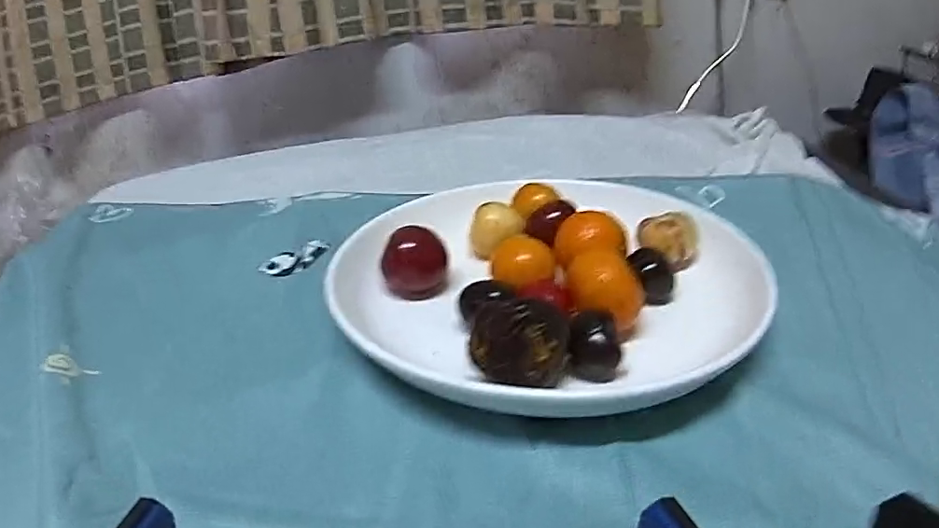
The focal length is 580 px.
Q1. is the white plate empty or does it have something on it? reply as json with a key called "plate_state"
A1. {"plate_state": "has something on it"}

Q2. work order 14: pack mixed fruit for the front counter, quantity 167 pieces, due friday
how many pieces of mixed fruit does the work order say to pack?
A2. the work order says to pack 167 pieces.

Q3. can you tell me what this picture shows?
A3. a white plate of round red, orange, pale yellow and dark brown fruit sits on a teal cloth, with a checked curtain behind it.

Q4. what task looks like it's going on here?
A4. probably picking up or sorting fruit

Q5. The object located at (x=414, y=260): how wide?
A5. approx. 40 mm

